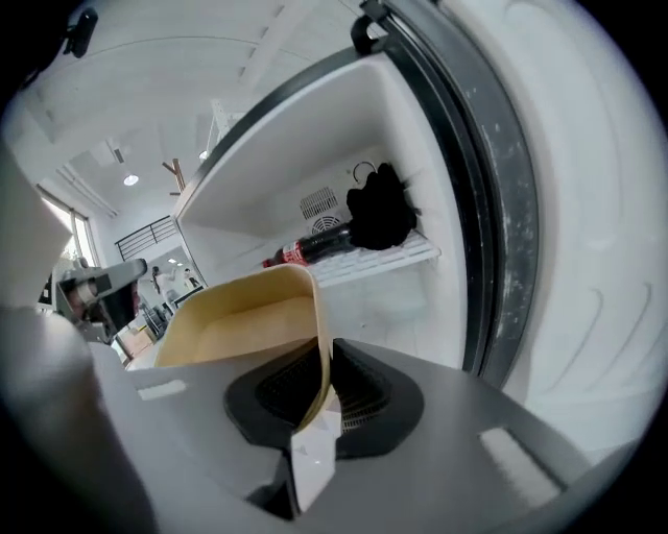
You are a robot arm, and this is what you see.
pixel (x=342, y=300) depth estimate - 43.4 cm
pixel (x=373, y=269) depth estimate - 19.5 cm
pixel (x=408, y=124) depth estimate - 10.1 cm
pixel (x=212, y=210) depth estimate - 24.8 cm
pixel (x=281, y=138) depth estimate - 15.5 cm
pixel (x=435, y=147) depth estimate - 9.5 cm
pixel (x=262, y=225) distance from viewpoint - 39.6 cm
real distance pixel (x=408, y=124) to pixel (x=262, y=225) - 38.9 cm
